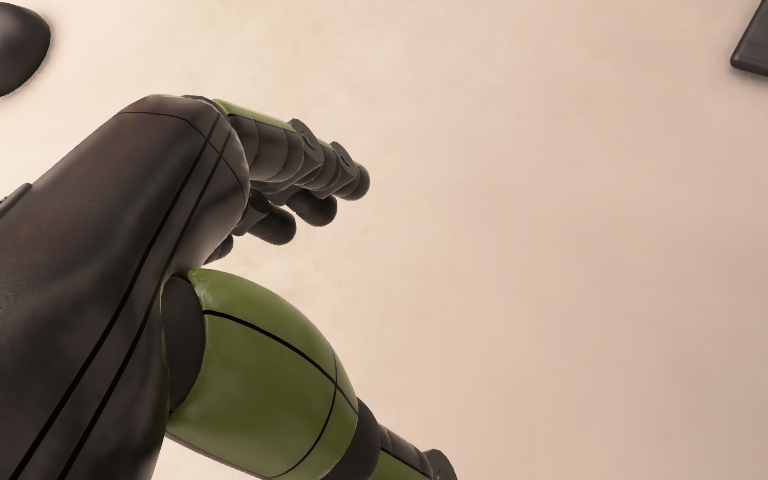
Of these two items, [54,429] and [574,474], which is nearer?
[54,429]

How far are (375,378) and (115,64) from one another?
57.5cm

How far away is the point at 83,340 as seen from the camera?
0.253ft

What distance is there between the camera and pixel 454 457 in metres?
0.52

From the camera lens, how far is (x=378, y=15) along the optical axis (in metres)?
0.72

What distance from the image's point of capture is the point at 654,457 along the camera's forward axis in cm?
47.1

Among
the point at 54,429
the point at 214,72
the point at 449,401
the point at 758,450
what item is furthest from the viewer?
the point at 214,72

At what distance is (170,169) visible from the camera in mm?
109

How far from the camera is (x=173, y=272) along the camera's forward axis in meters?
0.10

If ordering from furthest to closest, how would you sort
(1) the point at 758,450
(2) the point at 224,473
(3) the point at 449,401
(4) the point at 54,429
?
(2) the point at 224,473, (3) the point at 449,401, (1) the point at 758,450, (4) the point at 54,429

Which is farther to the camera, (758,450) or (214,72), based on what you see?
(214,72)

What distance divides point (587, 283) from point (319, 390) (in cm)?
46.5

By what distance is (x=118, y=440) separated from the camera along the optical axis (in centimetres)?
7.6

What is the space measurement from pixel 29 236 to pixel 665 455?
0.49m

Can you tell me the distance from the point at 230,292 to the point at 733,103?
1.904 feet

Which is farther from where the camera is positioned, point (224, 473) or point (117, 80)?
point (117, 80)

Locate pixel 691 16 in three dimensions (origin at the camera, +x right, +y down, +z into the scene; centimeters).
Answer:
(29.7, -21.6, 59.9)

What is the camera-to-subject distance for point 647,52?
23.57 inches

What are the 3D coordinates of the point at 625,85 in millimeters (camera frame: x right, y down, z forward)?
(231, -148, 593)

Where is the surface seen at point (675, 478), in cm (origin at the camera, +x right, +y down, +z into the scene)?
(21.7, 17.8, 46.2)

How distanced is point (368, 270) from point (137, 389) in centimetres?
52.4

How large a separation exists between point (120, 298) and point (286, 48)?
0.71 m

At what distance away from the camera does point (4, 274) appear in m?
0.08
